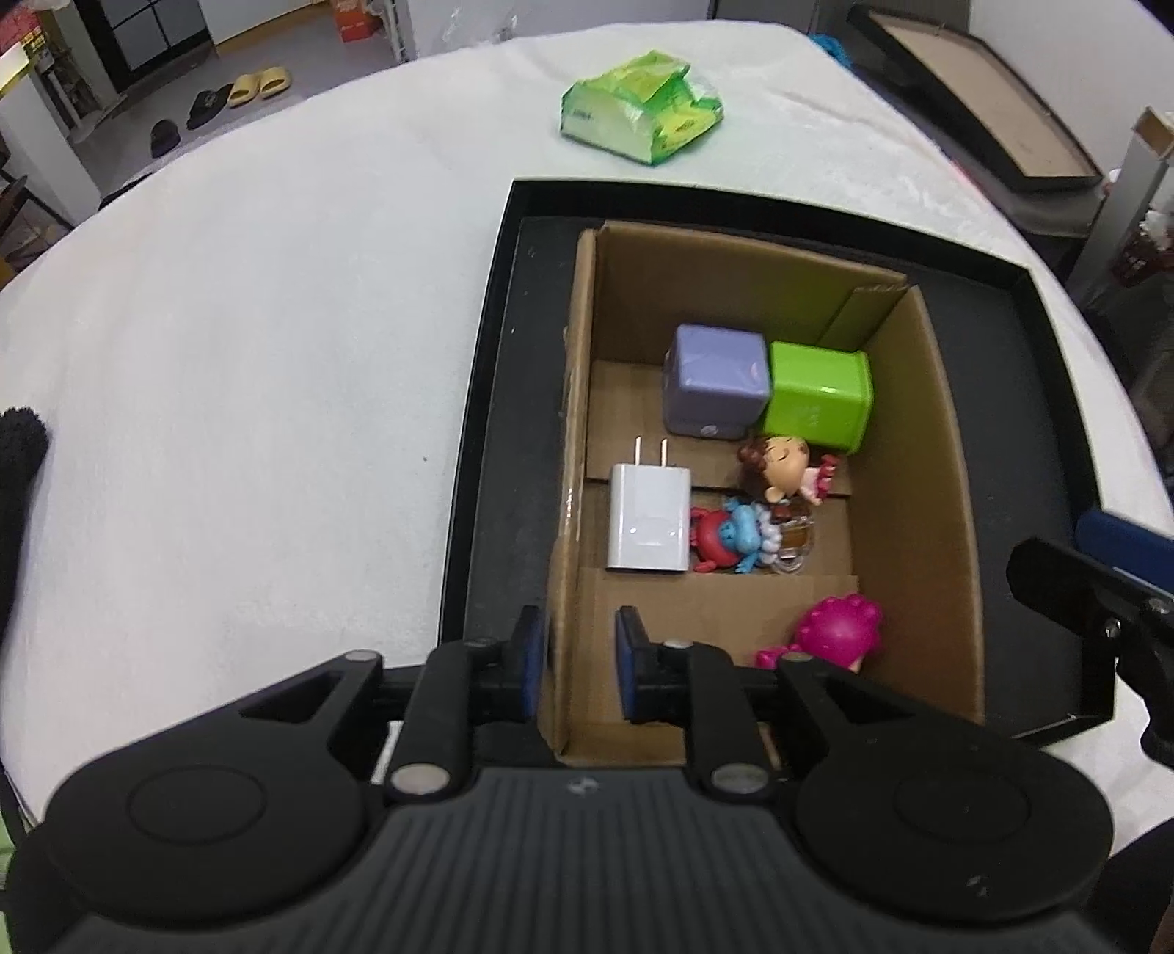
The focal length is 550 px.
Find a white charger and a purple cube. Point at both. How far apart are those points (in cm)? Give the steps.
White charger: pixel (650, 498), depth ≈ 22.5 cm
Purple cube: pixel (715, 369), depth ≈ 22.3 cm
Difference across the image ≈ 6.2 cm
Depth difference = 22.5 − 22.3 = 0.2 cm
Straight-line distance = √(difference across the image² + depth difference²) = √(6.2² + 0.2²) = 6.2 cm
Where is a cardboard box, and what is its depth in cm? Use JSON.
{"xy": [894, 531], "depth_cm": 20.4}
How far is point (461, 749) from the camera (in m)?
0.066
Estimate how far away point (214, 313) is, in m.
0.309
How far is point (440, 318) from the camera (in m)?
0.299
